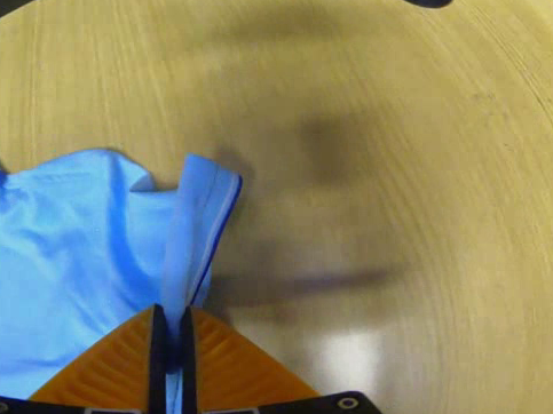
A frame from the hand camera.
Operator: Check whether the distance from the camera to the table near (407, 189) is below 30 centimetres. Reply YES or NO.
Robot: YES
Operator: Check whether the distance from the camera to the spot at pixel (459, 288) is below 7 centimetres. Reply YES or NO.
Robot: NO
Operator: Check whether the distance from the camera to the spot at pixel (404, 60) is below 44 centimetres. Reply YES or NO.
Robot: YES
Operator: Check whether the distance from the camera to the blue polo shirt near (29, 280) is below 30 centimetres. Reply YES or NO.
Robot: YES
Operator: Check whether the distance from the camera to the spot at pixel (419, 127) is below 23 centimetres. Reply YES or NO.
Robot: YES
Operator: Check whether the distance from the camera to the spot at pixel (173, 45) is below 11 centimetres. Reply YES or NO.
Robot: NO
